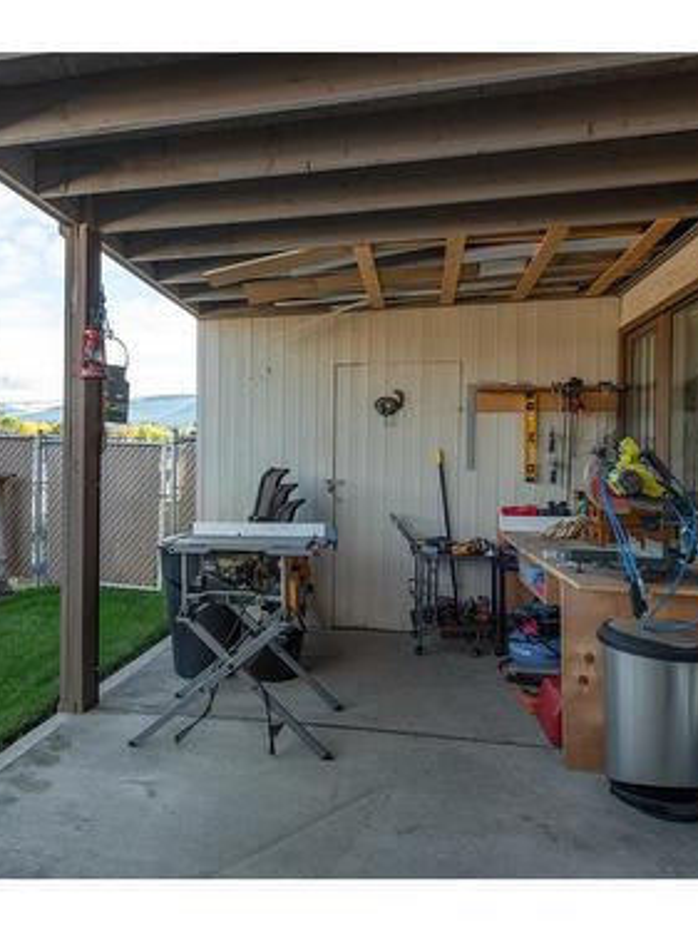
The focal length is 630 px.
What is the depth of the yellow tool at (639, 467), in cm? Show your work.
Edge pixels: (631, 436), (631, 497)
True size across the view ~ 25.3 cm
Size in the image = 497 - 436 = 61 px
Distance = focal length * true size / size in the image = 630 * 25.3 / 61 = 261.3 cm
